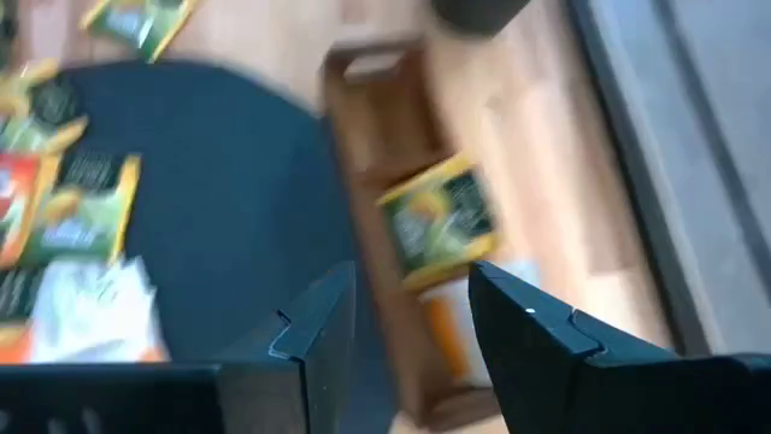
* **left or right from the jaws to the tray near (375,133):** left
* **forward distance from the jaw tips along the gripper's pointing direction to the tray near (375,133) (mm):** 215
